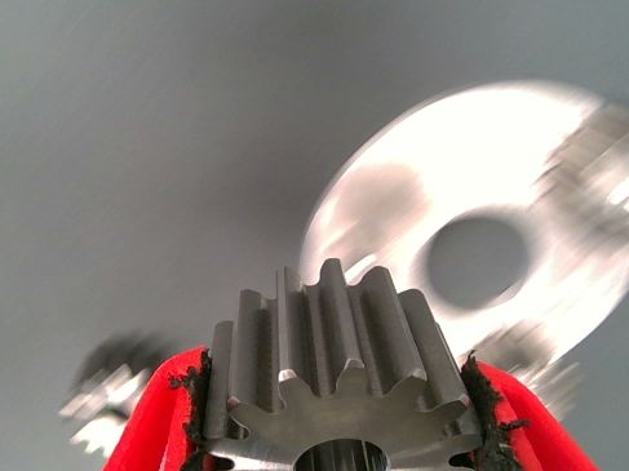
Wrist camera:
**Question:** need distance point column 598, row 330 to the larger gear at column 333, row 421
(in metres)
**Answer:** 0.211m

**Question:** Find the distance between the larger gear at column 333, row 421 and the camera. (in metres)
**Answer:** 0.077m

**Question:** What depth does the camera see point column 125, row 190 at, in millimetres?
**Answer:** 181mm

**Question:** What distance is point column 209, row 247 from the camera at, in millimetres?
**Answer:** 196mm

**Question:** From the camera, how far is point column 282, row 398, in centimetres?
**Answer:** 7.4cm

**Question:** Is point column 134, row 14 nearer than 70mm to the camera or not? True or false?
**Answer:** false

